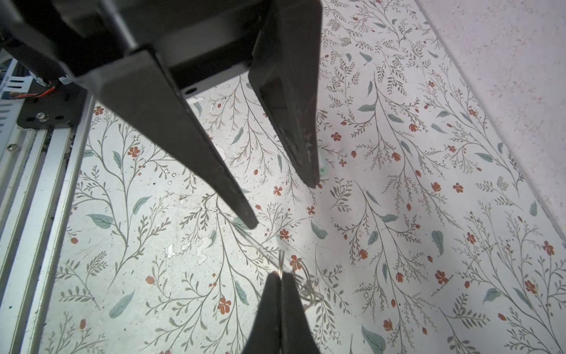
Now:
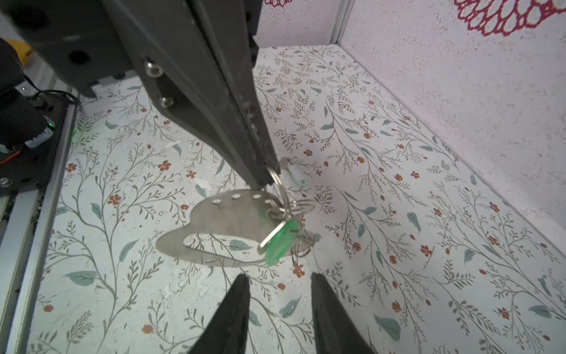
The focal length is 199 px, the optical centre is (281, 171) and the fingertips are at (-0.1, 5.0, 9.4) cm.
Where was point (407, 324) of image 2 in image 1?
[394, 345]
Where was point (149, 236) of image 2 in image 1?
[160, 195]
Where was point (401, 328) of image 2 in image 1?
[387, 347]
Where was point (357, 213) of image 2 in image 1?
[374, 218]
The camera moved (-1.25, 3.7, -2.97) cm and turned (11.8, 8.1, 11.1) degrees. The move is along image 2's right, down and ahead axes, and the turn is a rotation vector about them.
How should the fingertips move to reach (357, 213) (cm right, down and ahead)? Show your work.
Match in image 1: (374, 218)
Lens distortion: small
Corrected for the turn = (374, 218) rotated by (-11.8, -8.1, -11.1) degrees = (357, 243)
Shift in y = 243 - 213 = 30 px
Pixels from centre = 243 - 171 = 72 px
Depth = (focal length * move down - pixels from centre * move ahead) / shift = (199 * 3.7 - 72 * (-2.97)) / 30 = (736.3 - (-213.84)) / 30 = 950.14 / 30 = 31.7 cm
Right of the camera: about 12.2 cm
Down from the camera: about 6.2 cm
From the fingertips = (right, down, depth) - fingertips = (12.2, 6.2, 31.7) - (-0.1, 5.0, 9.4) = (12.3, 1.2, 22.3) cm
Is that point where the fingertips would close? no
